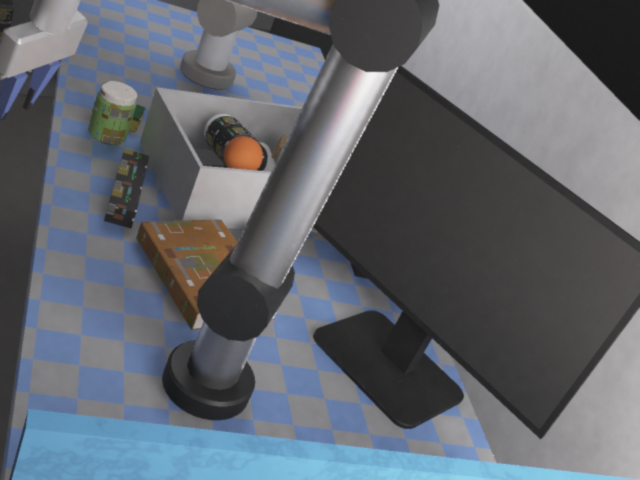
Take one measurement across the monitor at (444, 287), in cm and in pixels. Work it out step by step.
Actual span ≈ 42.0 cm
Edges: (366, 394), (535, 165)
Apparent span = sqrt((535 - 366)^2 + (394 - 165)^2) = 285 px
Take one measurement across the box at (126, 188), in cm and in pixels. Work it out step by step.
Actual span ≈ 4.4 cm
Edges: (114, 185), (140, 192)
Apparent span = sqrt((140 - 114)^2 + (192 - 185)^2) = 27 px
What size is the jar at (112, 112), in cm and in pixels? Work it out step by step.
Actual span ≈ 11.3 cm
Edges: (104, 143), (121, 83)
Apparent span = sqrt((121 - 104)^2 + (143 - 83)^2) = 62 px
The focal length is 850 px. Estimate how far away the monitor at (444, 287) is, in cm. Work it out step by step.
Depth = focal length * actual span / apparent span = 850 * 42.0 / 285 = 125.3 cm
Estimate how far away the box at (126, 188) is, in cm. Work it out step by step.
Depth = focal length * actual span / apparent span = 850 * 4.4 / 27 = 138.5 cm
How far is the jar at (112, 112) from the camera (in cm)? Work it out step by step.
Depth = focal length * actual span / apparent span = 850 * 11.3 / 62 = 154.9 cm
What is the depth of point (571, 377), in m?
1.127
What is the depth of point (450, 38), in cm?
210.4
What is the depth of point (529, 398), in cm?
117.6
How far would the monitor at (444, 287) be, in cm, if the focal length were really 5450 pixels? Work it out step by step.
Depth = focal length * actual span / apparent span = 5450 * 42.0 / 285 = 803.2 cm
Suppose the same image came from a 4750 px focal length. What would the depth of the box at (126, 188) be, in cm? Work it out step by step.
Depth = focal length * actual span / apparent span = 4750 * 4.4 / 27 = 774.1 cm
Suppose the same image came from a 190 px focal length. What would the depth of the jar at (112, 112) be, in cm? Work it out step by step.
Depth = focal length * actual span / apparent span = 190 * 11.3 / 62 = 34.6 cm
